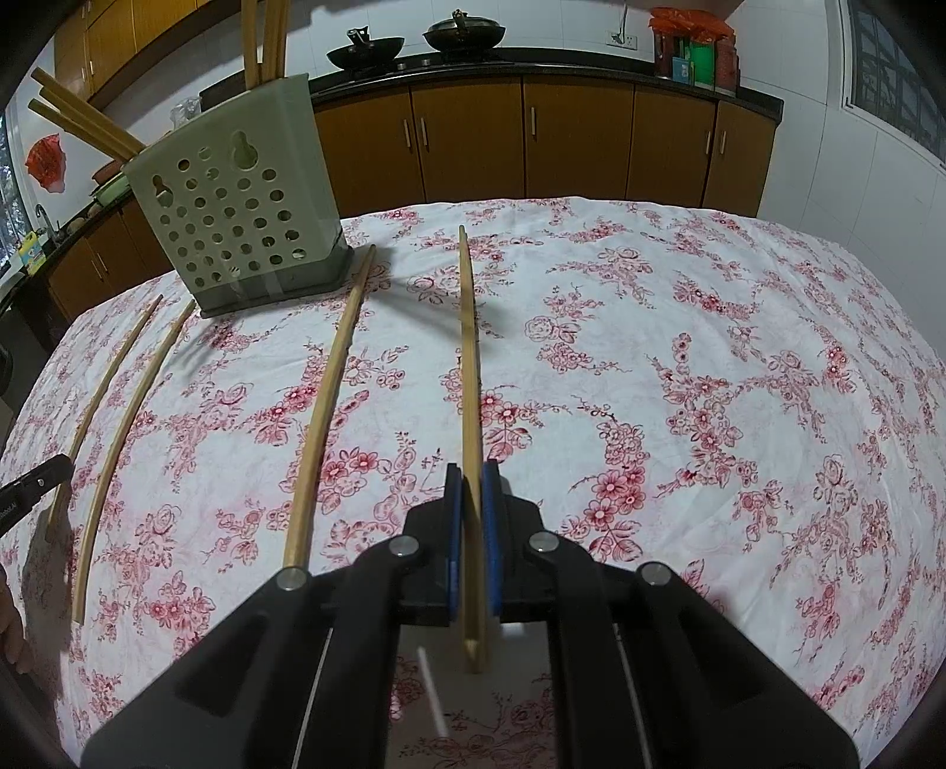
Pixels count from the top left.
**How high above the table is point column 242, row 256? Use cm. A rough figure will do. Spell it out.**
Four centimetres.

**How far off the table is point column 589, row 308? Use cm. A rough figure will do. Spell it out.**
Zero centimetres.

